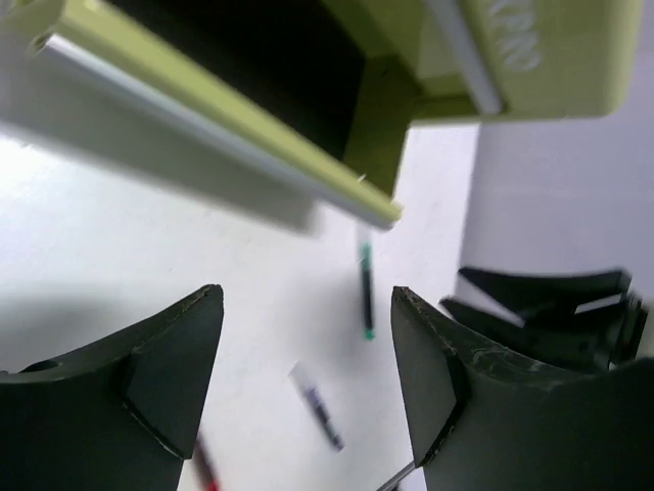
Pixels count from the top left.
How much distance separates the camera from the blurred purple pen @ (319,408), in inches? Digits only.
15.1

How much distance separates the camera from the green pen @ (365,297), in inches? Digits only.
17.3

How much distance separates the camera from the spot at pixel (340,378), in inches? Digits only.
16.5

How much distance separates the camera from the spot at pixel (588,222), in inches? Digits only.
26.1

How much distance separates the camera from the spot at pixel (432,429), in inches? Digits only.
3.6

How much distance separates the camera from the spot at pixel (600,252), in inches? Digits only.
25.5

